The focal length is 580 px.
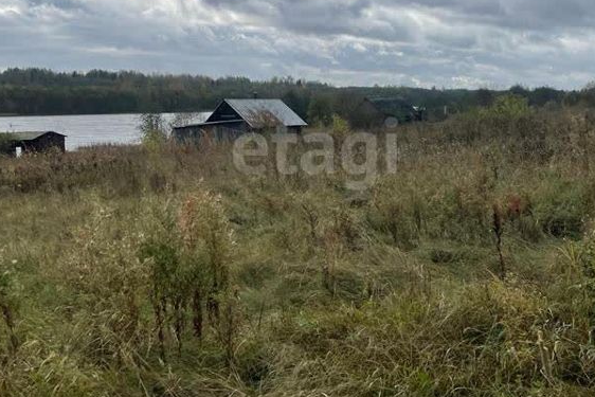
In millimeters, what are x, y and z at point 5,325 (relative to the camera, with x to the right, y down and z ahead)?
(-1883, 812, 3871)

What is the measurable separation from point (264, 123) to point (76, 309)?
12915mm

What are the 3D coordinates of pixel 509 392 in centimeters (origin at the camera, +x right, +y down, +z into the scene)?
(101, 92, 279)

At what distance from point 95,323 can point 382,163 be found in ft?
25.6

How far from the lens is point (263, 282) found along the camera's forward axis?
5.32 meters

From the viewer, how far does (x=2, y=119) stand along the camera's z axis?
1523 inches

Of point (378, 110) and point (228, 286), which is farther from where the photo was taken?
point (378, 110)

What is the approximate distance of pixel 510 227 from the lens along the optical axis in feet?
20.1

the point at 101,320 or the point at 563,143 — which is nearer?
the point at 101,320

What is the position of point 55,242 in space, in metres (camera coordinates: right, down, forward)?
(-2.70, 0.48, 6.60)

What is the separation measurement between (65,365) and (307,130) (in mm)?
17257

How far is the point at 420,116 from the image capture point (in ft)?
125

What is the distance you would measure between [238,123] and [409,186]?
93.8 feet

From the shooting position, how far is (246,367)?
343 centimetres

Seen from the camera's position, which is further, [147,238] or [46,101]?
[46,101]

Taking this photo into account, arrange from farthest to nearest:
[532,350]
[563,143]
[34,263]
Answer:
1. [563,143]
2. [34,263]
3. [532,350]

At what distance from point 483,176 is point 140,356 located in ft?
18.1

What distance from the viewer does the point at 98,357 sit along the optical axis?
354cm

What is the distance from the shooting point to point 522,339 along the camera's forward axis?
9.91 feet

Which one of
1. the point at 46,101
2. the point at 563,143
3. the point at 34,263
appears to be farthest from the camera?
the point at 46,101

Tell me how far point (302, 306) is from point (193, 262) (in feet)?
4.19

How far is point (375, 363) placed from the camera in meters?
3.17

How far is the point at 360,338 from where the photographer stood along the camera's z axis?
348 centimetres
